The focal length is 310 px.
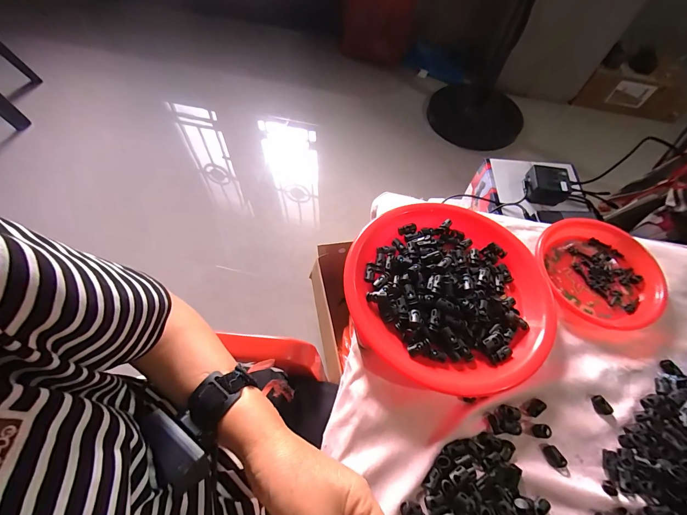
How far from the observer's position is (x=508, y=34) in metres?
1.028

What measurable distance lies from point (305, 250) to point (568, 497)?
0.796 m

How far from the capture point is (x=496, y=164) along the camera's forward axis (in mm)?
727

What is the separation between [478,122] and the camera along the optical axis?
4.112ft

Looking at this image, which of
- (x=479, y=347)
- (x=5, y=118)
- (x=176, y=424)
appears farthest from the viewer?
(x=5, y=118)

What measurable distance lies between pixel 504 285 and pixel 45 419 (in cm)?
45.2

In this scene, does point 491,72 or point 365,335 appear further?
point 491,72

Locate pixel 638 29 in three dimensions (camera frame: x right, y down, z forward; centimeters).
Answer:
(106.6, -82.4, 111.0)

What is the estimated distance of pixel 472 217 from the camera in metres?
0.442

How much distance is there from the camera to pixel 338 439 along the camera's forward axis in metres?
0.338

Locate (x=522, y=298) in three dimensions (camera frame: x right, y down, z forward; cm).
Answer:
(23.3, 5.4, 40.0)

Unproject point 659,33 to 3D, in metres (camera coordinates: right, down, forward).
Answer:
(1.144, -0.810, 1.110)

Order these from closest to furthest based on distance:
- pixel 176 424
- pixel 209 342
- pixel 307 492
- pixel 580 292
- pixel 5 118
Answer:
1. pixel 307 492
2. pixel 176 424
3. pixel 209 342
4. pixel 580 292
5. pixel 5 118

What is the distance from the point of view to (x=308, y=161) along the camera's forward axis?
2088mm

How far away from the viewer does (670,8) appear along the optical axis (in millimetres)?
1036

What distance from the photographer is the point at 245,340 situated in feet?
1.278

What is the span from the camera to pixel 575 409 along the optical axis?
34.9 centimetres

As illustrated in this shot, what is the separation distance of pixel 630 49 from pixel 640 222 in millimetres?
956

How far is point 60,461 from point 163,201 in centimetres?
201.8

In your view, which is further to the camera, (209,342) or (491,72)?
(491,72)

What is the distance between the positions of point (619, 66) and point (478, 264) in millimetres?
1368

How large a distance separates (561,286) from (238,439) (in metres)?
0.439

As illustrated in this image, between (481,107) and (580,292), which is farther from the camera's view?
(481,107)
